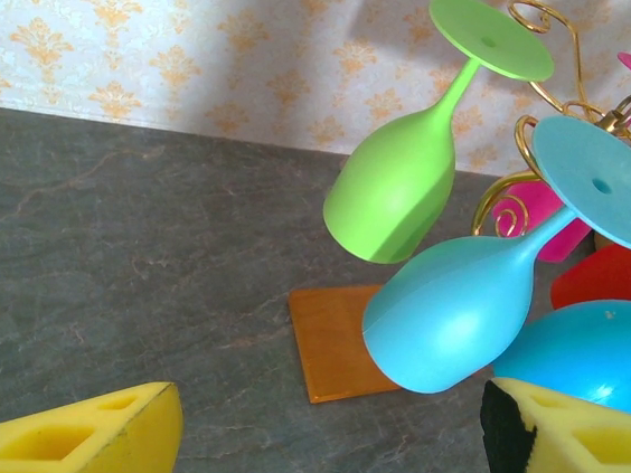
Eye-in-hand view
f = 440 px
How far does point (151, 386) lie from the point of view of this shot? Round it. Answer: I'd say 9 centimeters.
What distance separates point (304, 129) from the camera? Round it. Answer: That's 65 centimeters.
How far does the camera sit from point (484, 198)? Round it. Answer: Maybe 36 centimeters.
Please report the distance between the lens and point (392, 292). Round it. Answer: The depth is 27 centimeters.
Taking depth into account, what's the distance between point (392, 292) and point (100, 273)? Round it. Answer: I get 32 centimeters.
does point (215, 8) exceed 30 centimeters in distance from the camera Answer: yes
